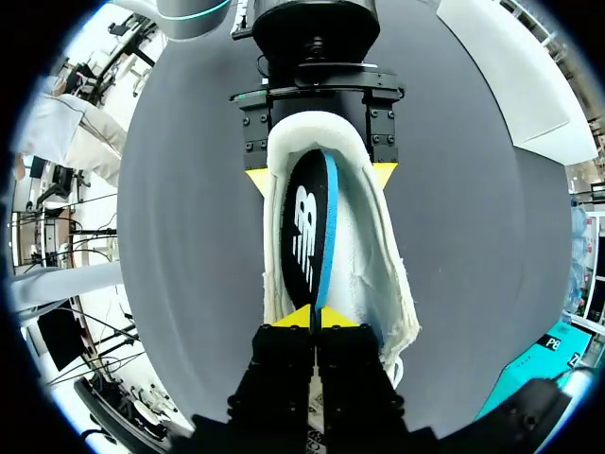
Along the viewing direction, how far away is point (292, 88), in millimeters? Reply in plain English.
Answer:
In camera coordinates, point (292, 88) has a depth of 120 millimeters.
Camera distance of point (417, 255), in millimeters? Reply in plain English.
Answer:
In this image, the depth of point (417, 255) is roughly 187 millimeters.
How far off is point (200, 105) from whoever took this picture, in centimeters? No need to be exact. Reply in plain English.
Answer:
From the viewpoint of this photo, point (200, 105) is 20 centimeters away.
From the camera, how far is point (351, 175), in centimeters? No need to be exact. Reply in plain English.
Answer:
Point (351, 175) appears at a camera distance of 11 centimeters.
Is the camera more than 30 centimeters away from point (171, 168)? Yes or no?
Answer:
no
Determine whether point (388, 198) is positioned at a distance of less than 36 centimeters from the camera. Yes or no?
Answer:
yes
